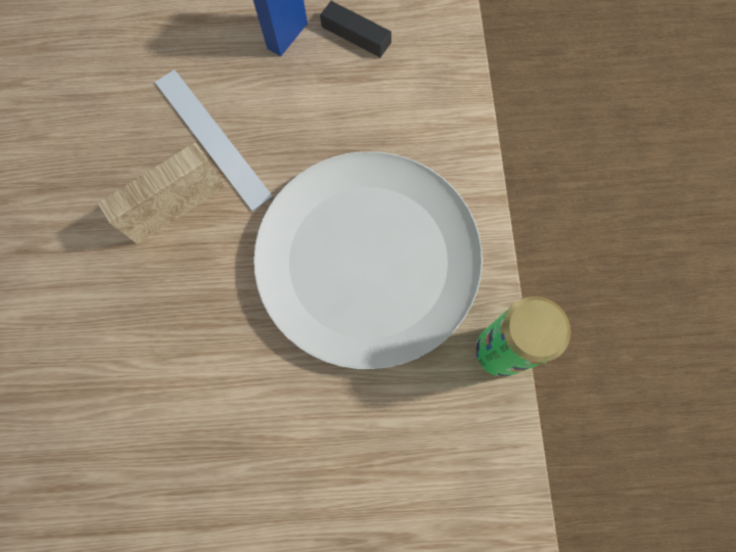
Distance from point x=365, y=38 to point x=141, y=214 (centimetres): 33 centimeters
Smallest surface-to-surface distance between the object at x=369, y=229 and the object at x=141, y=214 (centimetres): 7 centimeters
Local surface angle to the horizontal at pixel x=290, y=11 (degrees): 90°
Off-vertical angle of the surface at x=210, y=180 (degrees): 0°
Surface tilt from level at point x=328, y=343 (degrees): 27°
